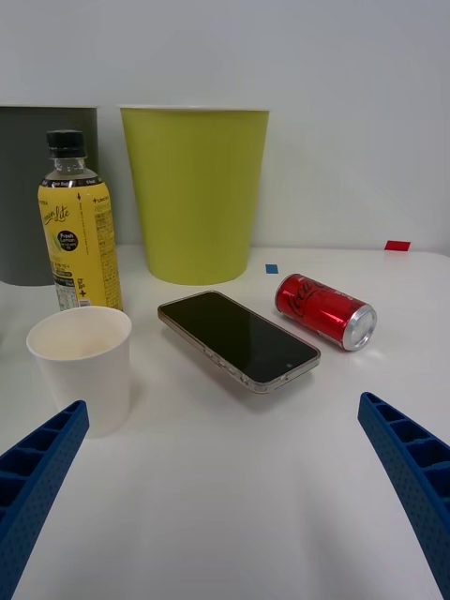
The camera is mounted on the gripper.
The spot at pixel x=322, y=486 has a depth from the camera of 24.9cm.
The spot at pixel x=132, y=427 sits 29.1cm from the camera.
The distance between the lens and the spot at pixel x=232, y=294 is 50.7cm.
Seen from the camera, the spot at pixel x=37, y=278 lies at a depth of 50.5cm.
Of the spot at pixel x=252, y=316 and the spot at pixel x=400, y=283, the lower depth value goes to the spot at pixel x=252, y=316.
The straight-line distance between the spot at pixel x=322, y=486 and the spot at pixel x=132, y=427 is 14.9cm.
